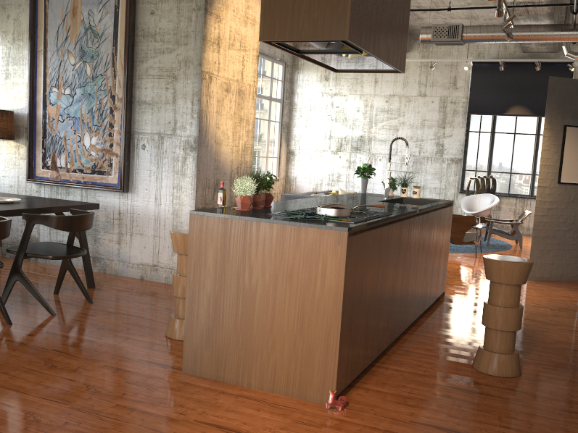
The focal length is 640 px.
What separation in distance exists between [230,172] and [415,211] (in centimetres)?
314

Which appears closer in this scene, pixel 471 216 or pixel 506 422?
pixel 506 422

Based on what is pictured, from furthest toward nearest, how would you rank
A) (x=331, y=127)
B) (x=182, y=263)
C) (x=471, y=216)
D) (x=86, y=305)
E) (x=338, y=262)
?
(x=331, y=127), (x=471, y=216), (x=86, y=305), (x=182, y=263), (x=338, y=262)

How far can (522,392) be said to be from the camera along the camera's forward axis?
501 cm

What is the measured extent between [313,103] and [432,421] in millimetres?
15431

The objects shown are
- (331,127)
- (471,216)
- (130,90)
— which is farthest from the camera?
(331,127)

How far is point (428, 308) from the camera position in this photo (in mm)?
7636

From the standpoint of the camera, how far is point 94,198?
845 centimetres

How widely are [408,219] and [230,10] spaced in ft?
12.7

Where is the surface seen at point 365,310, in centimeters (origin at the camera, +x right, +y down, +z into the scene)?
(58, 72, 492)

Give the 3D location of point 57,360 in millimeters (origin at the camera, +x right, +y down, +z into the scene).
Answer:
(-1820, 1133, 5023)

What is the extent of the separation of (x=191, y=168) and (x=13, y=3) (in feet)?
11.8

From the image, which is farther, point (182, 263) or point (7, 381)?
point (182, 263)

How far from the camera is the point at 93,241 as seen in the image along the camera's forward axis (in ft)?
27.9

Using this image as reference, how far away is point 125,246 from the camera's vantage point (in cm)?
830

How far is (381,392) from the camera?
189 inches

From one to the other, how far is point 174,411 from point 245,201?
1.70m

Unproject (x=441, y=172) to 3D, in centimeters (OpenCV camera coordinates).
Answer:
(417, -120, 1766)

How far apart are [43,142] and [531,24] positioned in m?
9.41

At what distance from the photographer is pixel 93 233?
849cm

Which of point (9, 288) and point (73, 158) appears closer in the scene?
point (9, 288)

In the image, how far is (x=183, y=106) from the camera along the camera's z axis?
25.7 ft

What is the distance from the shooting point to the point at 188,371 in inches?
193
